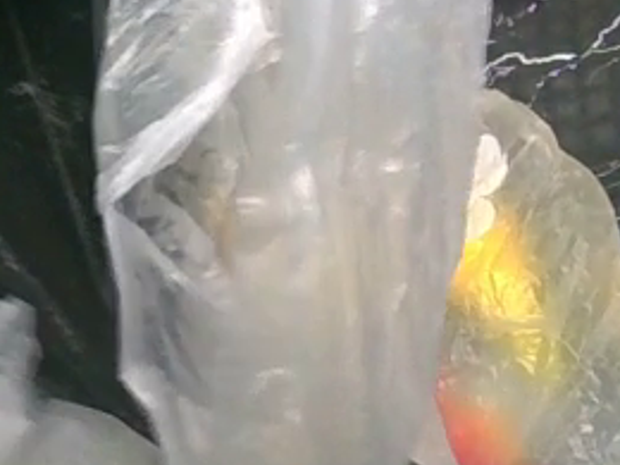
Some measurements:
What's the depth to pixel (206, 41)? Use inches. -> Somewhere near 3.9 in.
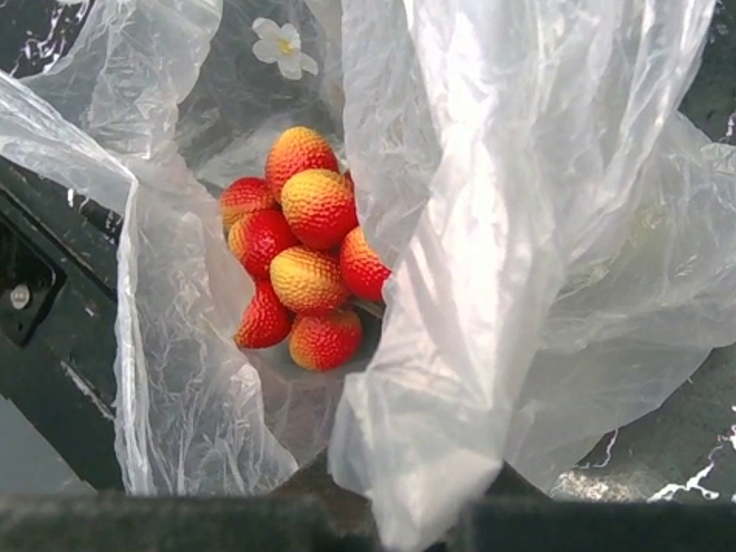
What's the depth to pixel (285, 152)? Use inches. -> Somewhere near 13.1 in.
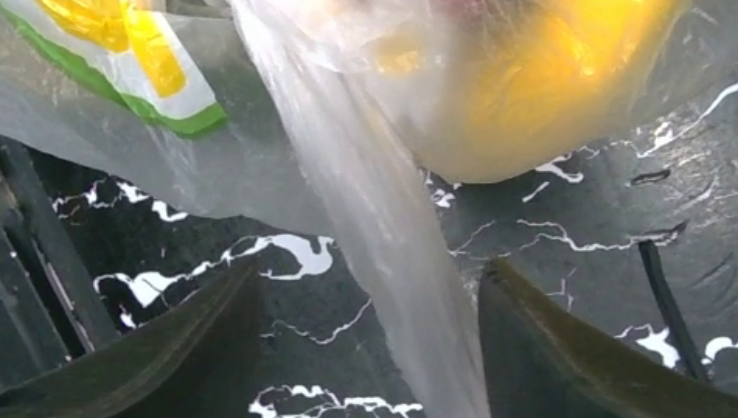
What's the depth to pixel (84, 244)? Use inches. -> Somewhere near 11.7 in.
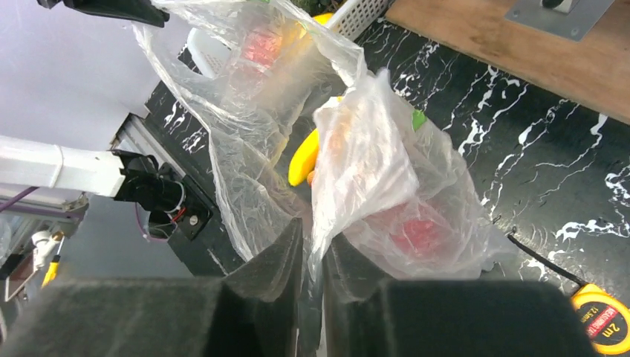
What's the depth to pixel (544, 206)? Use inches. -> Somewhere near 14.9 in.
